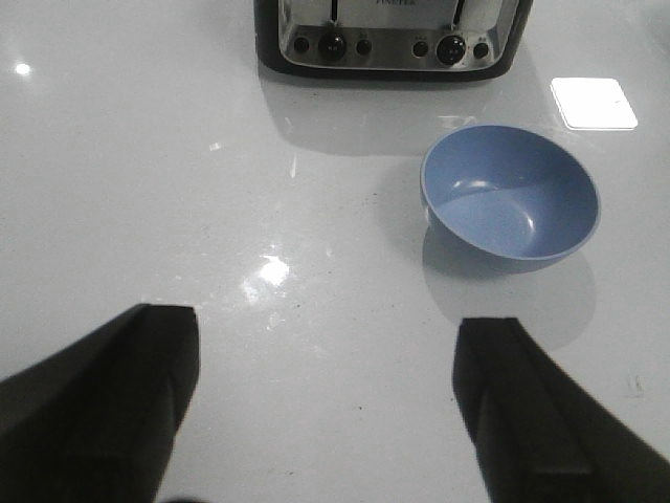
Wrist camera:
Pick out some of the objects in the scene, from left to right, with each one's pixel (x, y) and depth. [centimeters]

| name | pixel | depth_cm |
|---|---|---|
| black silver toaster | [449, 40] | 49.8 |
| blue bowl | [517, 200] | 45.0 |

